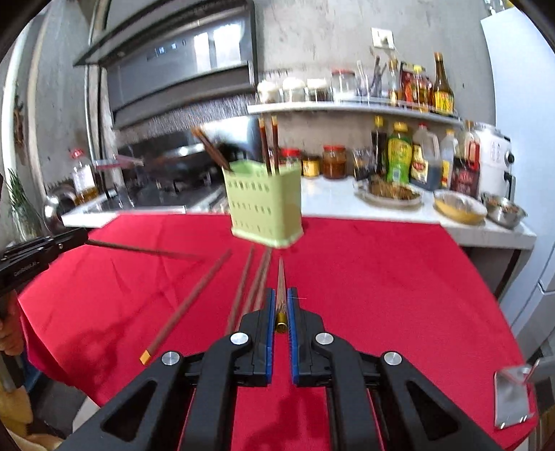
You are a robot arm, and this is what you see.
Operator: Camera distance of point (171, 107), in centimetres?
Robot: 86.2 cm.
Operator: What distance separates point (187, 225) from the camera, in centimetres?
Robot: 51.7 cm.
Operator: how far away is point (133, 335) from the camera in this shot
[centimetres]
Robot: 22.1 cm.
